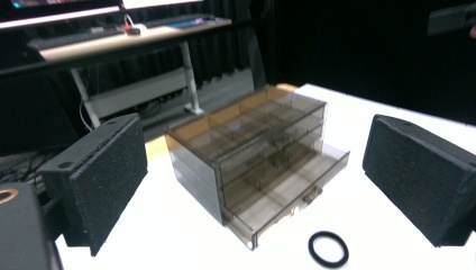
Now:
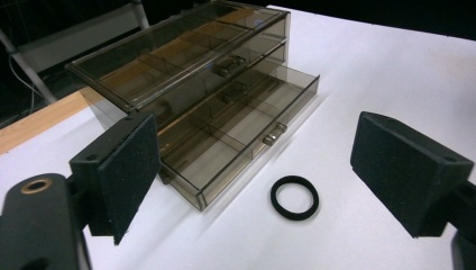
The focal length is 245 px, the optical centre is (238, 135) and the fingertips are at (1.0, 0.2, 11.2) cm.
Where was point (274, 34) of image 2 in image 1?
[315, 116]
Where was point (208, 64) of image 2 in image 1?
[267, 138]
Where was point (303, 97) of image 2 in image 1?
[336, 167]
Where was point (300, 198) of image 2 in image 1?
[333, 249]
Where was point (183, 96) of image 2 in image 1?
[247, 159]
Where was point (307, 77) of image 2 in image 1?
[339, 151]
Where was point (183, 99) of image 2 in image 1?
[247, 162]
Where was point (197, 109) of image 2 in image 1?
[254, 170]
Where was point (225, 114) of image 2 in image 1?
[272, 175]
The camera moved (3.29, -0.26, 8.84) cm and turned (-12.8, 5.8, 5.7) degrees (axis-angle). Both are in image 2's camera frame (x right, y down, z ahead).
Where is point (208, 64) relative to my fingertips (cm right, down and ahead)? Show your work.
Same point in image 1: (267, 138)
Lens distortion: small
Corrected for the turn = (267, 138) rotated by (12.8, -5.8, -5.7) degrees = (240, 81)
Disparity in x = 240 - 208 = 32 px
Pixels from centre = 240 - 238 = 2 px
Depth = (focal length * move right - pixels from centre * move ahead) / disparity = (245 * 3.29 - 2 * 8.84) / 32 = (806.05 - 17.68) / 32 = 788.37 / 32 = 24.6 cm
Right of the camera = (x - centre x) * depth / focal length = (208 - 238) * 24.6 / 245 = -3.0 cm
Down from the camera = (y - centre y) * depth / focal length = (64 - 135) * 24.6 / 245 = -7.1 cm
From the fingertips = (right, down, depth) - fingertips = (-3.0, -7.1, 24.6) - (1.0, 0.2, 11.2) = (-4.0, -7.3, 13.4) cm
Would closing now pinch that exact spot? no
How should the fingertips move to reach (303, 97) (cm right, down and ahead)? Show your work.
Same point in image 1: (336, 167)
Lens distortion: small
Corrected for the turn = (336, 167) rotated by (12.8, -5.8, -5.7) degrees = (308, 104)
Disparity in y = 104 - 97 = 7 px, too small to triangulate
Estimated depth ≈ 31.1 cm
Right of the camera ≈ 8.4 cm
Down from the camera ≈ -4.8 cm
From the fingertips = (right, down, depth) - fingertips = (8.4, -4.8, 31.1) - (1.0, 0.2, 11.2) = (7.4, -5.0, 19.9) cm
Would closing now pinch that exact spot? no
